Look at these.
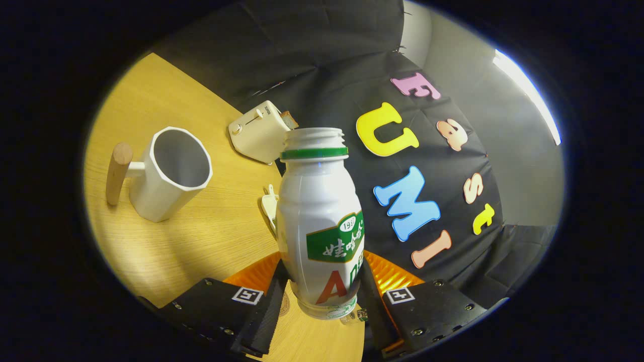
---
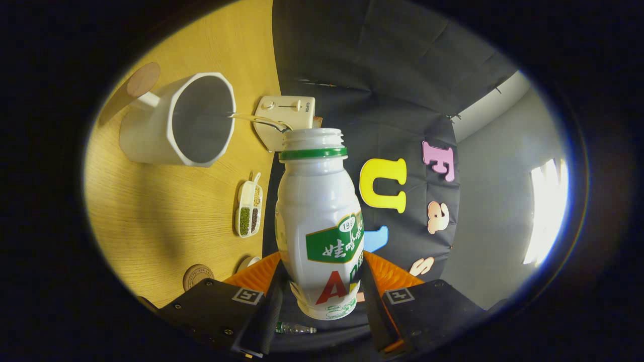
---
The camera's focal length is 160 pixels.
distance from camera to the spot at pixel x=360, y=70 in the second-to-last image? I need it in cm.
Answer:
87.5
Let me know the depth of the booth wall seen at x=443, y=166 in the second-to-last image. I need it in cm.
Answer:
78.7
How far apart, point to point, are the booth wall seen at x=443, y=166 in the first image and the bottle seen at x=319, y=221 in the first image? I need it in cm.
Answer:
99.9
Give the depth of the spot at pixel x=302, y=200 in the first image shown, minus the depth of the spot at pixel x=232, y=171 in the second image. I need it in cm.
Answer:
-30.3
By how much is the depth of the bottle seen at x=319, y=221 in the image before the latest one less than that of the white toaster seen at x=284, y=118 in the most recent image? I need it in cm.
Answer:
35.9
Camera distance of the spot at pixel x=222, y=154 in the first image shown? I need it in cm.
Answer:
43.7
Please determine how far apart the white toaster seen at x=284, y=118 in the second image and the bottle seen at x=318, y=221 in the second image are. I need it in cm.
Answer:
45.6
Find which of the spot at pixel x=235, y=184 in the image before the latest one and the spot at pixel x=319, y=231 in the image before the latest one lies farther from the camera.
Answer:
spot at pixel x=235, y=184 in the image before the latest one
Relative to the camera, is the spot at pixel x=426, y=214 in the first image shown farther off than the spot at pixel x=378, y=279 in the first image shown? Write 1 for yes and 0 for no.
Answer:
1
